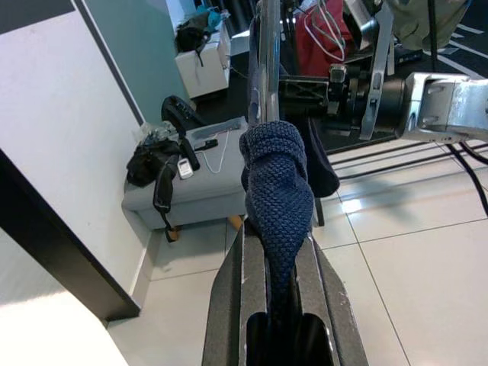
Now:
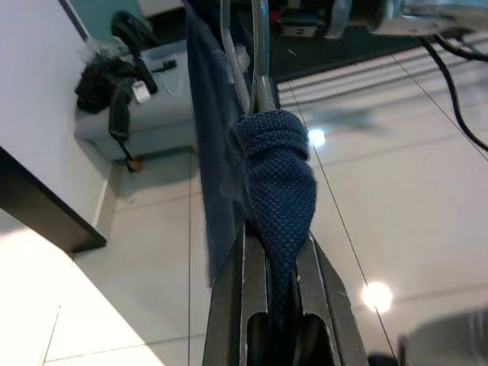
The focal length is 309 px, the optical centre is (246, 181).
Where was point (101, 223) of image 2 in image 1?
[136, 291]
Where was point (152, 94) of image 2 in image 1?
[194, 171]
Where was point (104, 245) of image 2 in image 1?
[137, 315]
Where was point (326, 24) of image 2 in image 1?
moved
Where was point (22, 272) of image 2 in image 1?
[57, 338]
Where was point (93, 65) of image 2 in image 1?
[144, 145]
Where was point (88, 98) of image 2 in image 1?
[137, 173]
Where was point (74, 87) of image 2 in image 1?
[126, 163]
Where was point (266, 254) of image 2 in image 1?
on the gripper
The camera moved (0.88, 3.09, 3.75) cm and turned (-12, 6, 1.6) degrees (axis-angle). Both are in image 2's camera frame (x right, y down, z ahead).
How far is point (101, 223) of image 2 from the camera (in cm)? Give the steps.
Match in image 1: (136, 291)
Lens distortion: small
Without the rotation = (136, 291) rotated by (12, -6, -1.6) degrees = (107, 229)
Parallax in x = 107 - 101 = 6 px, too small to triangulate
Depth ≈ 111.3 cm
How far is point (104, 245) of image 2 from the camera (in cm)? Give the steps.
Match in image 1: (137, 315)
Lens distortion: small
Without the rotation = (137, 315) rotated by (12, -6, -1.6) degrees = (111, 251)
Parallax in x = 111 - 104 = 7 px, too small to triangulate
Depth ≈ 112.6 cm
